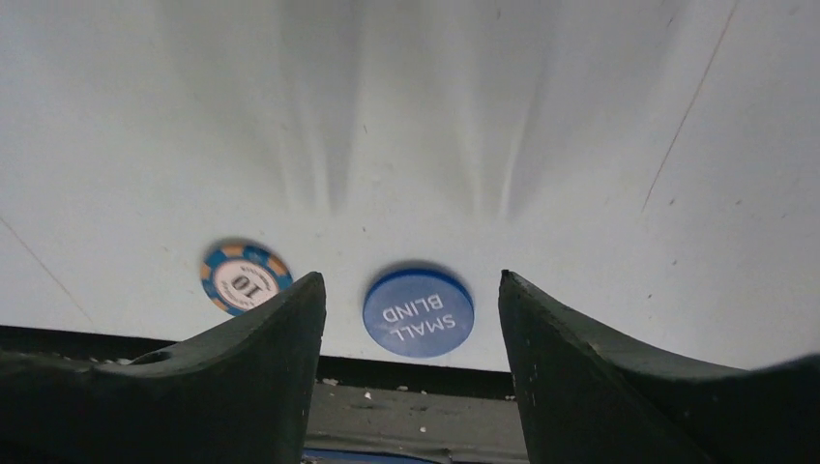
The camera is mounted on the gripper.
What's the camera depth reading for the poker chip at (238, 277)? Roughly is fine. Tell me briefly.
Approximately 18cm.

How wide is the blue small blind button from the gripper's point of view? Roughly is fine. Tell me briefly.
Just about 5cm.

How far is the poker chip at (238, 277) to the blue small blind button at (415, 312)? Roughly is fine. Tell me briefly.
Roughly 8cm.

